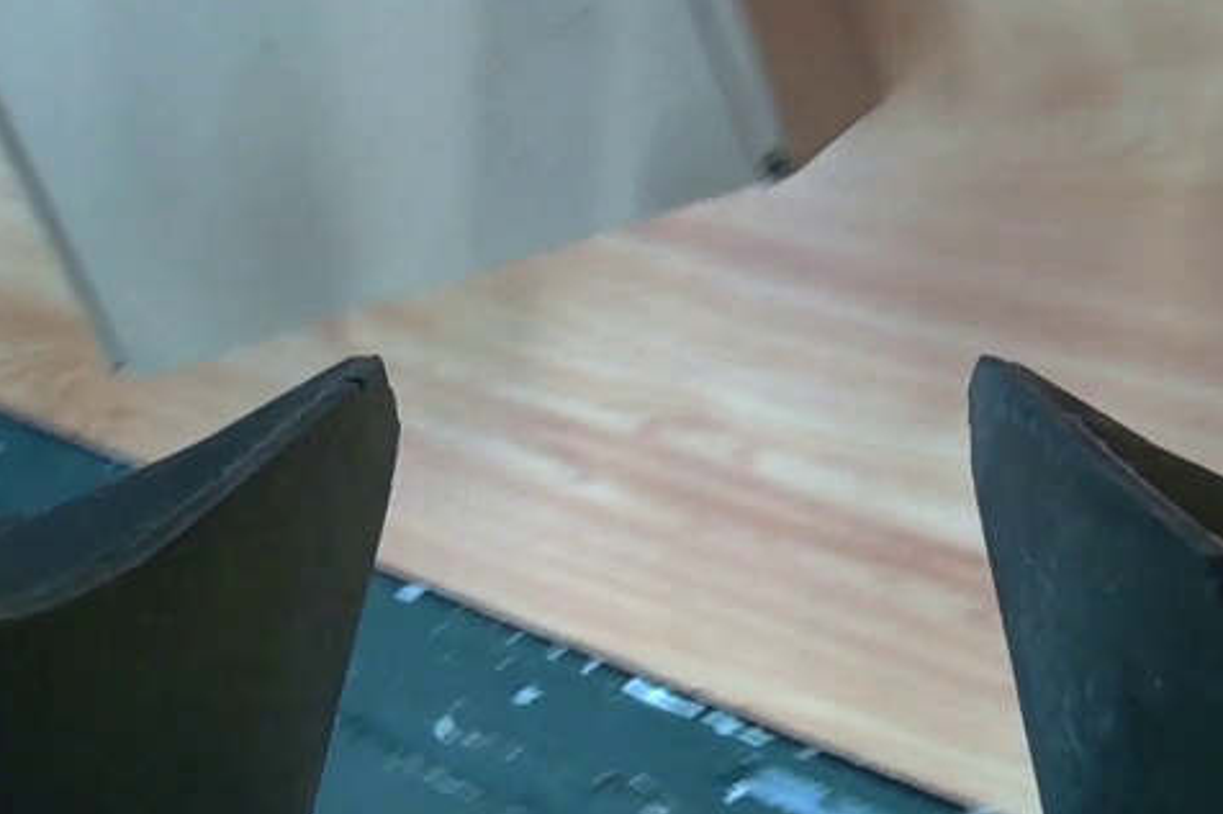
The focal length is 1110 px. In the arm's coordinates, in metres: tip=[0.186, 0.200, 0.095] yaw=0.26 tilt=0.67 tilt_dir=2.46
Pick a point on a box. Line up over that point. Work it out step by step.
Box: pixel (373, 134)
Where the gripper would land: (833, 213)
Offset right in the picture ~ -0.071 m
Offset up in the picture ~ 0.021 m
Picture right, in the arm's axes = (cos(yaw), sin(yaw)) = (cos(0.26), sin(0.26)) = (0.966, 0.257)
Picture up, in the arm's axes = (-sin(yaw), cos(yaw)) = (-0.257, 0.966)
Move = offset right * picture right + offset up * picture up = -0.071 * (0.966, 0.257) + 0.021 * (-0.257, 0.966) = (-0.074, 0.002) m
New position = tip + move = (0.186, 0.200) + (-0.074, 0.002) = (0.112, 0.202) m
Length of the move = sqrt((-0.074)**2 + 0.002**2) = 0.074 m
Lined up before the move (within 0.02 m)? 0.074 >= 0.02, so no
